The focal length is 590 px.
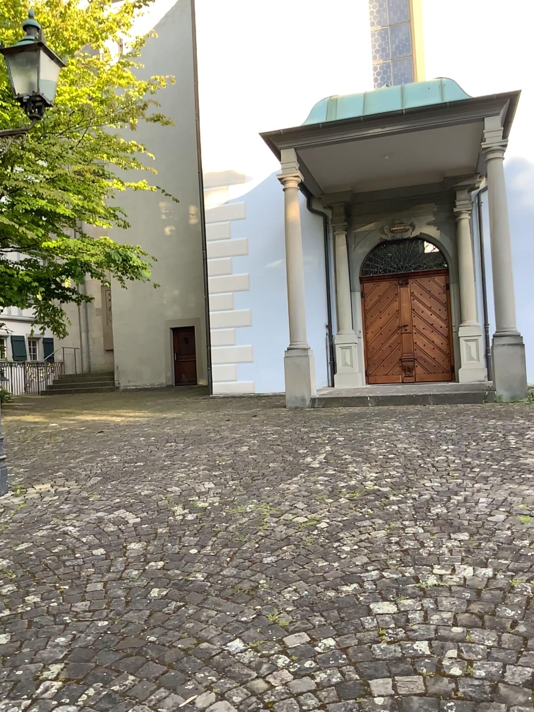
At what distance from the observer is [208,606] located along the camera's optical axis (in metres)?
2.62

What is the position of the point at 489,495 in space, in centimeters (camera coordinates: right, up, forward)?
(142, -93, 376)

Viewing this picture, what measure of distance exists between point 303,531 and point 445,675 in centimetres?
152

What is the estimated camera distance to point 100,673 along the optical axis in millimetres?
2166

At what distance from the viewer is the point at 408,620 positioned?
2.35 m

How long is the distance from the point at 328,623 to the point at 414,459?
8.52 ft

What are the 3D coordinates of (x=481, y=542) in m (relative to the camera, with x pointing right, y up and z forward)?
(1.11, -1.00, 3.06)

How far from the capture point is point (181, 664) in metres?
2.19

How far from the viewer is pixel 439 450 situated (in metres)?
4.96

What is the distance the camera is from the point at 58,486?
4.99m

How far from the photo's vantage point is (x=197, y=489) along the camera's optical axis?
4.55m

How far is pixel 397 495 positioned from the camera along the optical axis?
396 centimetres

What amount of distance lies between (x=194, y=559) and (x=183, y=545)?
0.23 m

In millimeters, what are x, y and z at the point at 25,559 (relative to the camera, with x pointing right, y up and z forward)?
(-1352, -1183, 3324)

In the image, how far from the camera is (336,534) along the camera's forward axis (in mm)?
3371
